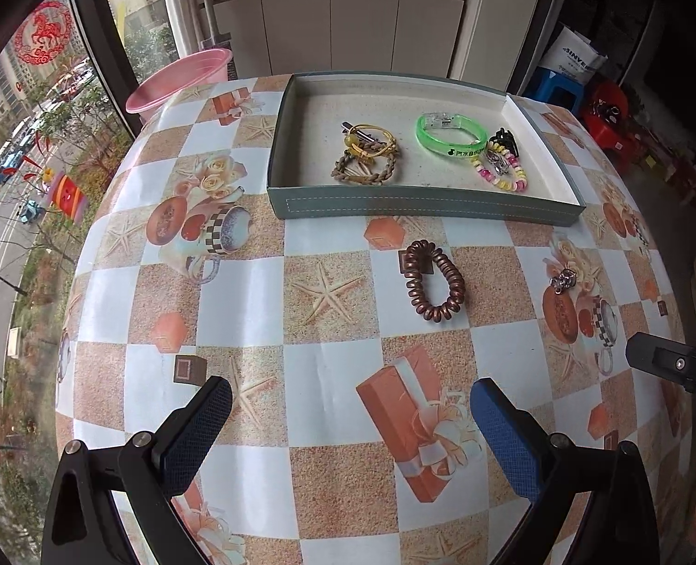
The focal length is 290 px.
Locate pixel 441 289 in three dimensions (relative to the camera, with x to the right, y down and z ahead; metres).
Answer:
(0.067, 0.005, 0.198)

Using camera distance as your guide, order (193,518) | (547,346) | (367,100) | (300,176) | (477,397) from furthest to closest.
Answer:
(367,100) > (300,176) > (547,346) > (193,518) > (477,397)

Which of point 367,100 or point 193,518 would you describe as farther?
point 367,100

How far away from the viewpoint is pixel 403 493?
0.139m

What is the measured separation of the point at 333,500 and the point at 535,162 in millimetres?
386

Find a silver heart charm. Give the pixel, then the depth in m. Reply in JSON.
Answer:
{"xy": [563, 279], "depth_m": 0.196}

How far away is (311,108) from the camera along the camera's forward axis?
0.290m

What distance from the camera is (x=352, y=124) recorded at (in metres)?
0.274

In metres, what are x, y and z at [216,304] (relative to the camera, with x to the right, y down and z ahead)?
(-0.093, 0.015, 0.187)

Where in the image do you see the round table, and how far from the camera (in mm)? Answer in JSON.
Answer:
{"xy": [236, 299], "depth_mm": 190}

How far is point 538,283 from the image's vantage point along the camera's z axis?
0.663 feet

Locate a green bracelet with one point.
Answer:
(449, 135)

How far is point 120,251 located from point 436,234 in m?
0.276

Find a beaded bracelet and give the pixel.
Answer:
[502, 170]

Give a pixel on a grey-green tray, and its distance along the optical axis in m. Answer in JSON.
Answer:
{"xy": [421, 205], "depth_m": 0.211}

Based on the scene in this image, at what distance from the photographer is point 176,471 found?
0.189ft

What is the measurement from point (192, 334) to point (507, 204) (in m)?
0.263

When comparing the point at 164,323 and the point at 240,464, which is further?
the point at 164,323

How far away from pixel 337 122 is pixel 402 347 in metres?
0.241

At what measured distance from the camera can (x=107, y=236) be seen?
0.658 ft

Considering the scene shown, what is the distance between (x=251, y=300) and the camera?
19.1 centimetres

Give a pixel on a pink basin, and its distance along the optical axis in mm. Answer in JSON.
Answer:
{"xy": [179, 80], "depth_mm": 742}

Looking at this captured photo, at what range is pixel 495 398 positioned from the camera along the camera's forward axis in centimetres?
8.6
